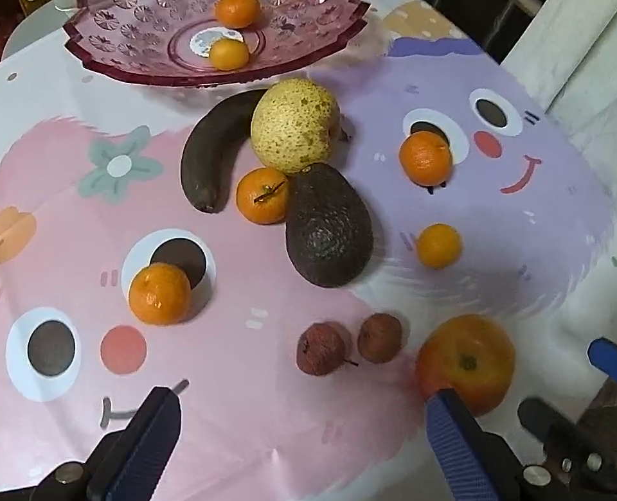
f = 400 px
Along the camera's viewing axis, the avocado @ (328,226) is 23.7 centimeters out.
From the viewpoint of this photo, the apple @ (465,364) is 21.8 centimeters away.
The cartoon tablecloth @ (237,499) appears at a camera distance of 21.3 centimeters.
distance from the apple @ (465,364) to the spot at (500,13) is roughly 54.2 centimeters
